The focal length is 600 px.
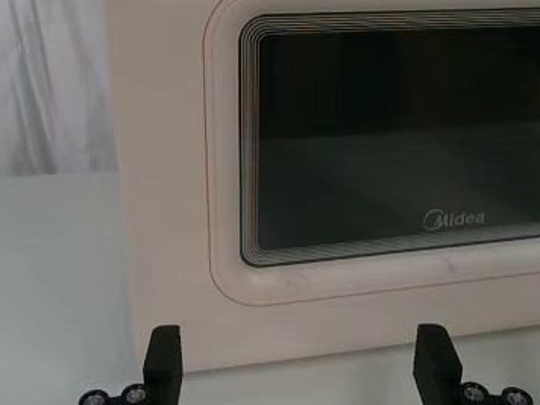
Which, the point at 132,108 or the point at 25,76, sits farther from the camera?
the point at 25,76

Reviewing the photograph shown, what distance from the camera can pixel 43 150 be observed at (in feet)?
2.08

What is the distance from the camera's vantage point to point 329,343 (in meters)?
0.33

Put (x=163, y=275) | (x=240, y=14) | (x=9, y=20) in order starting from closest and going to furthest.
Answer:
1. (x=240, y=14)
2. (x=163, y=275)
3. (x=9, y=20)

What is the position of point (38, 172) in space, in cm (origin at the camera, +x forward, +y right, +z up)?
(64.2, -24.8, 3.3)

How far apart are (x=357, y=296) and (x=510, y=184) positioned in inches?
3.93

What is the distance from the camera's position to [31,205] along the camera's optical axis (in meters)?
0.52

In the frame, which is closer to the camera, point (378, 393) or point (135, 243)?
point (135, 243)

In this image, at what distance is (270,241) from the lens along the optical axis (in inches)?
11.89

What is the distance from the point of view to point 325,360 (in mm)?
354

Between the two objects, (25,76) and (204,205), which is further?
(25,76)

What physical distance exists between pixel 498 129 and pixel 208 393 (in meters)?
0.21

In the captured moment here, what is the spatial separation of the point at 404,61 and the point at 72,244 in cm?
30.1

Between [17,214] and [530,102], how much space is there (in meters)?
0.40

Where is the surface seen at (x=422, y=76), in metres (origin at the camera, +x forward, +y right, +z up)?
(0.275, 0.071, 0.058)

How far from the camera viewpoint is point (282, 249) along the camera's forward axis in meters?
0.31

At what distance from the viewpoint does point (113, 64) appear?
9.22 inches

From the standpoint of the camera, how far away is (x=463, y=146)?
0.30m

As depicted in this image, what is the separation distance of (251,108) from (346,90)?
45mm

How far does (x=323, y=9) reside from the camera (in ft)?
0.80

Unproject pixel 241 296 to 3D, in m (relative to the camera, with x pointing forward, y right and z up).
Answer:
(0.306, -0.014, -0.046)

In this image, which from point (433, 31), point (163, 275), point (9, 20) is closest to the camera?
point (433, 31)

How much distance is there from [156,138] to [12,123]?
42.5 cm
